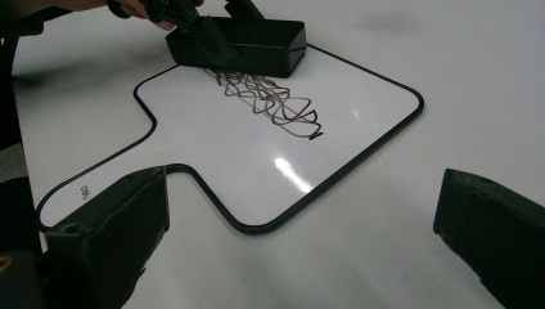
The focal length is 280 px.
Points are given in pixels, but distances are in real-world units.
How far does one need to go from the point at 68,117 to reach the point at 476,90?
1.112 feet

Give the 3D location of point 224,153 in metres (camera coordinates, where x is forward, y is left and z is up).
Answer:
(0.191, 0.032, 0.000)

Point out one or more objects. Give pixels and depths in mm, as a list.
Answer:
- eraser (241, 44): 230 mm
- scribble (270, 104): 218 mm
- small whiteboard (360, 137): 183 mm

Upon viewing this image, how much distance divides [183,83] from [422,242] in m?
0.225

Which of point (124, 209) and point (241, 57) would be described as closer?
point (124, 209)

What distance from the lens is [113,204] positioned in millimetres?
64

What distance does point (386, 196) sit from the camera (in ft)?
0.513

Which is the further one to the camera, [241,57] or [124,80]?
[124,80]

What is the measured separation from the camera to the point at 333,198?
6.30 inches

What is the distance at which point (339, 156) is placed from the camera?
17.5 centimetres

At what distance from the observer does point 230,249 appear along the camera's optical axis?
14.8cm

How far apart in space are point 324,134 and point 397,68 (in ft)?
0.329

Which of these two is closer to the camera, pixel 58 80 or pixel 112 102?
pixel 112 102

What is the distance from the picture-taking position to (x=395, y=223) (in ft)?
0.478

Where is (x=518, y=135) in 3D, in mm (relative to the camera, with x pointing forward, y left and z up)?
(171, -152, 11)

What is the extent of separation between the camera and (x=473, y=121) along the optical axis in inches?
7.22

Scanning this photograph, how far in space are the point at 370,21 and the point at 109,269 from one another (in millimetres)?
318

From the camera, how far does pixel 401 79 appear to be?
0.730ft
